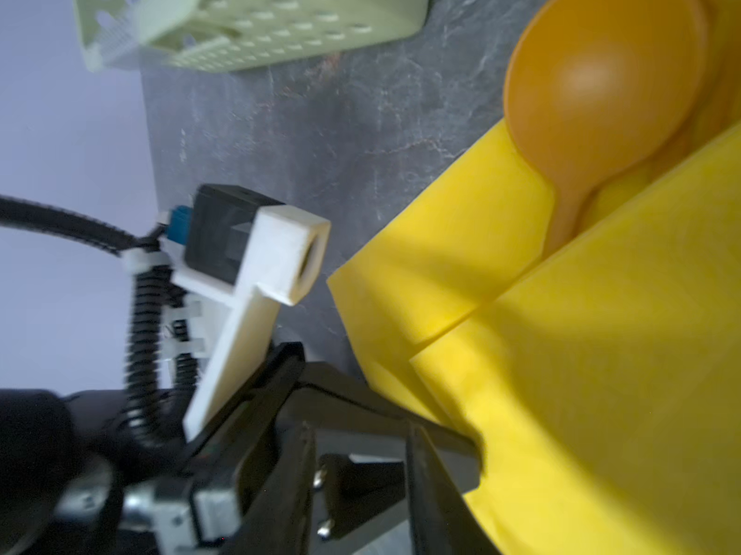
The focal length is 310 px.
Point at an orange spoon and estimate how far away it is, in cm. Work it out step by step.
Pixel: (607, 63)
Endpoints: (523, 32), (649, 155)
Apparent size = sqrt((649 - 523)^2 + (155 - 32)^2) = 176 px
Physical size ≈ 4.4 cm
Distance from the camera = focal length * physical size / apparent size = 310 * 4.4 / 176 = 7.8 cm
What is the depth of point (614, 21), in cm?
7.5
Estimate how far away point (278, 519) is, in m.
0.061
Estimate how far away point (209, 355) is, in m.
0.136
